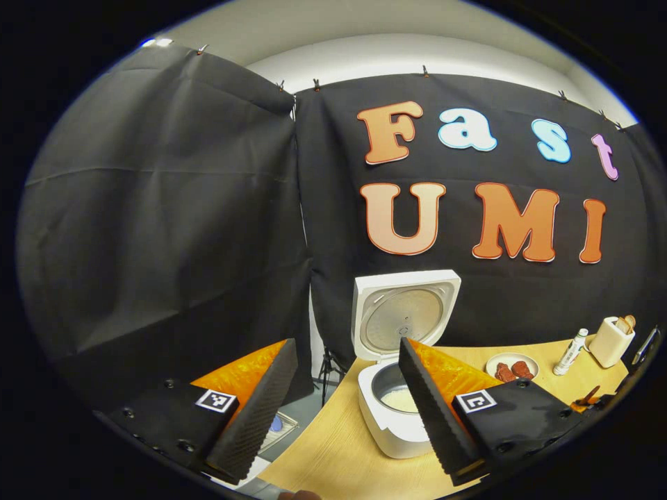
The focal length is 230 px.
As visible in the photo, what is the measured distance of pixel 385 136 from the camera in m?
0.838

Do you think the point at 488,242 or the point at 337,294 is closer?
the point at 488,242

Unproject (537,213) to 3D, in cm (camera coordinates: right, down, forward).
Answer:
(71.9, -15.2, 52.8)

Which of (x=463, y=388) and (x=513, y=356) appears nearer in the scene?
(x=463, y=388)

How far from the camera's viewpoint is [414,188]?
2.583ft

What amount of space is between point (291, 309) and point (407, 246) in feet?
1.871

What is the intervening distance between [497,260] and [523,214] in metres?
0.215

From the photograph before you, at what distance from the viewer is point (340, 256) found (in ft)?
3.382

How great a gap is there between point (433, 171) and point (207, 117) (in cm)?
86.9

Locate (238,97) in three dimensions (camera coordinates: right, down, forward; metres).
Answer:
(-0.414, -0.722, 0.656)

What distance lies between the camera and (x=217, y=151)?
0.599m

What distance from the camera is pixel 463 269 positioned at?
70.5 cm

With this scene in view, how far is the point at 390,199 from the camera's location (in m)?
0.854

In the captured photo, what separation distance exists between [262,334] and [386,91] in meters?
1.337

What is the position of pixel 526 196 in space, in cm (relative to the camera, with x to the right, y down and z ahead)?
(69.3, -22.7, 55.2)

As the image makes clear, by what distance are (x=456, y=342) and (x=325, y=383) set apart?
90.8cm

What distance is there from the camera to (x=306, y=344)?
1027 millimetres

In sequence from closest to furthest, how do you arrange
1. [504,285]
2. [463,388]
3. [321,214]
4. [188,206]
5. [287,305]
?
1. [463,388]
2. [188,206]
3. [504,285]
4. [287,305]
5. [321,214]

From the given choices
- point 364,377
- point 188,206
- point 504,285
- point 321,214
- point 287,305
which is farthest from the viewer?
point 321,214

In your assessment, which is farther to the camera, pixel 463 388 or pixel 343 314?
pixel 343 314

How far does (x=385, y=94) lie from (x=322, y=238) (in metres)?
0.887

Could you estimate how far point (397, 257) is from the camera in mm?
857

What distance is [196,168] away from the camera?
20.78 inches
